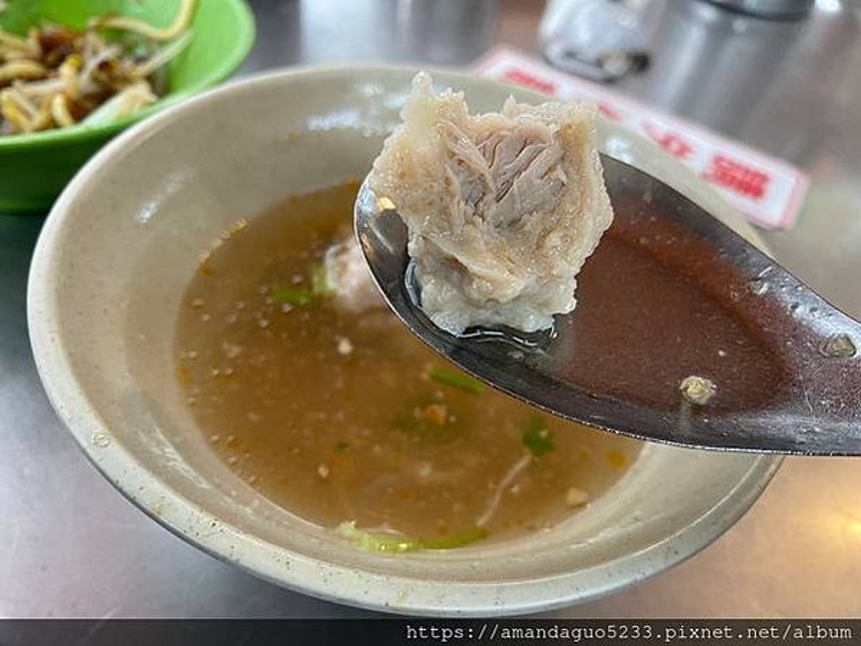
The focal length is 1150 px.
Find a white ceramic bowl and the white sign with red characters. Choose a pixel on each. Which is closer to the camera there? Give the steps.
White ceramic bowl: pixel (167, 453), depth: about 19.9 cm
White sign with red characters: pixel (677, 137), depth: about 34.5 cm
Comparison: 19.9 < 34.5
Answer: white ceramic bowl
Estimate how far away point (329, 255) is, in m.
0.274
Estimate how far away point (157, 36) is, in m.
0.317
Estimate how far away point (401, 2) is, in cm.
43.6
